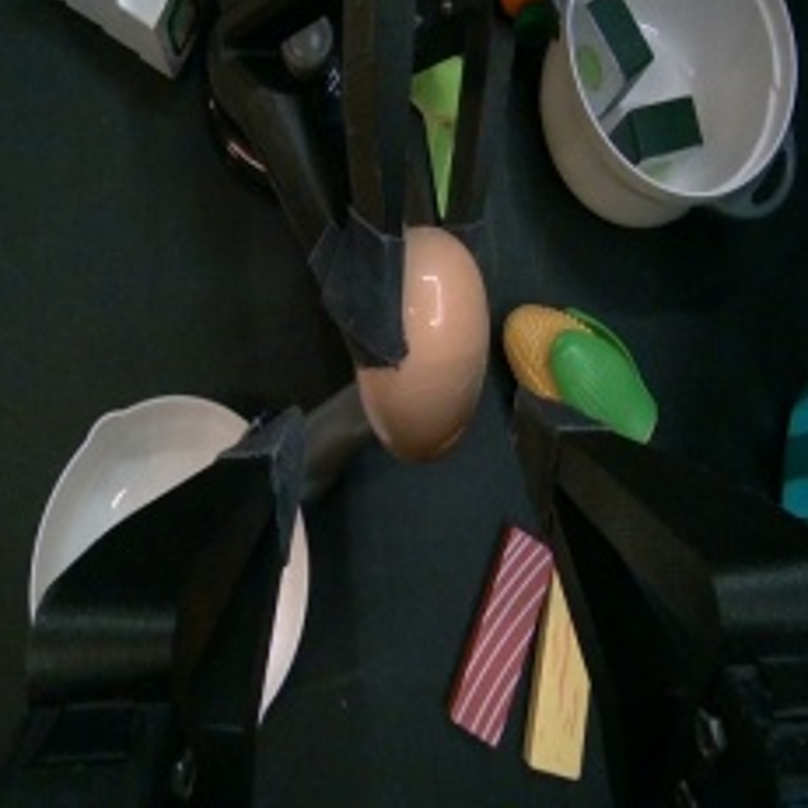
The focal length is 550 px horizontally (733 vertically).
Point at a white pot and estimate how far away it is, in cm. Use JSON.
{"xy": [757, 71], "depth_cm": 30.3}
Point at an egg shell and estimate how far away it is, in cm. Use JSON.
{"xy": [431, 341], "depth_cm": 15.0}
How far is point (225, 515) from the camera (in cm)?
9.2
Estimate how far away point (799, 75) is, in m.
0.366
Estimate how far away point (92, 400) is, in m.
0.275
